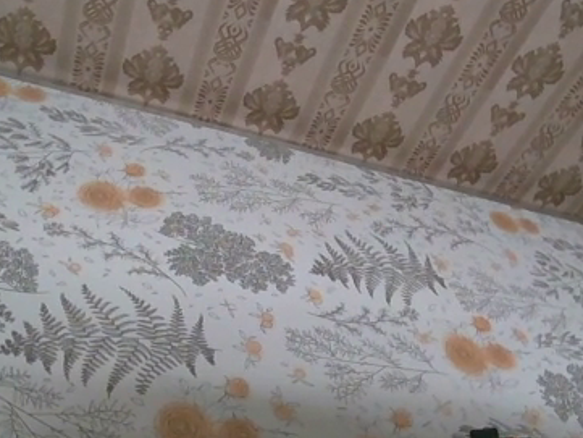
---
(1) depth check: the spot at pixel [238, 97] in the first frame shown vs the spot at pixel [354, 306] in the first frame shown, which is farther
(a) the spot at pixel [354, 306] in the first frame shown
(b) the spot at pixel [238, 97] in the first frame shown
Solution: (b) the spot at pixel [238, 97] in the first frame shown
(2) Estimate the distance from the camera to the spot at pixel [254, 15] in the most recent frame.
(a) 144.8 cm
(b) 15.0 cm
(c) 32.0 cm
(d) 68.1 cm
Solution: (d) 68.1 cm
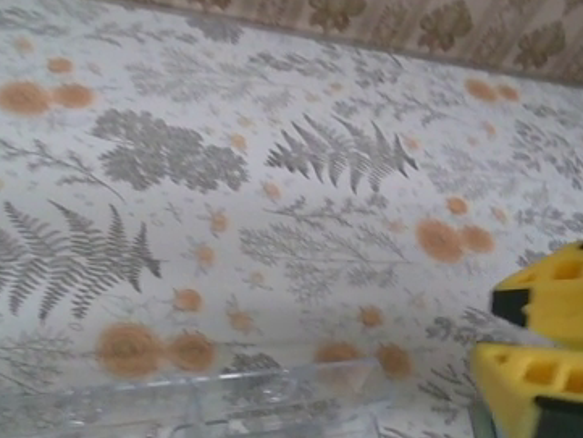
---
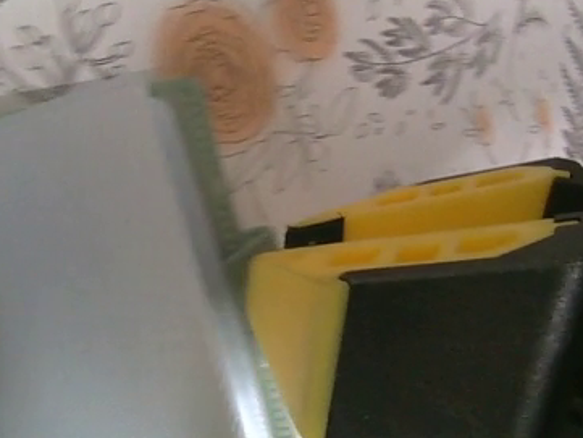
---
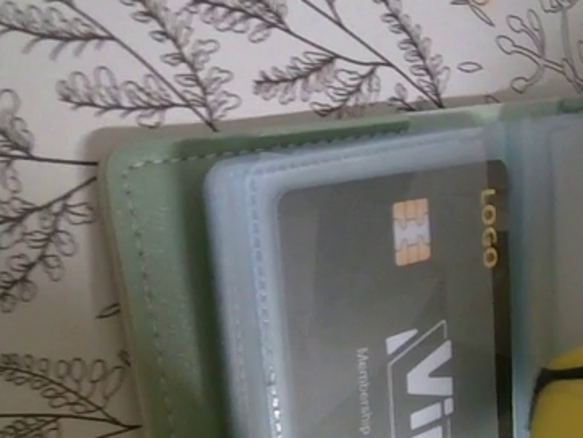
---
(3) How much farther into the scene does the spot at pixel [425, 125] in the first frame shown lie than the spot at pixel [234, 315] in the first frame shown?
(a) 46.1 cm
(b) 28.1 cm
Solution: (b) 28.1 cm
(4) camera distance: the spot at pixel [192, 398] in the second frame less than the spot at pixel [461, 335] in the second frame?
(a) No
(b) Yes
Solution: (b) Yes
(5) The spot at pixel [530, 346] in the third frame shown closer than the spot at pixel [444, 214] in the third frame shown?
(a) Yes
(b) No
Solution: (a) Yes
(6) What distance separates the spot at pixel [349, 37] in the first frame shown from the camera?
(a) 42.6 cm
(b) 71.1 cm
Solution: (b) 71.1 cm
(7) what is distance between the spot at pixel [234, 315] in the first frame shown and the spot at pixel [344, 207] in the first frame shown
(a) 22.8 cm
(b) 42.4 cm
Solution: (a) 22.8 cm
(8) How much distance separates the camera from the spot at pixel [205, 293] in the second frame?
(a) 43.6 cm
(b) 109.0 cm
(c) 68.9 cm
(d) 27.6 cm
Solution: (a) 43.6 cm
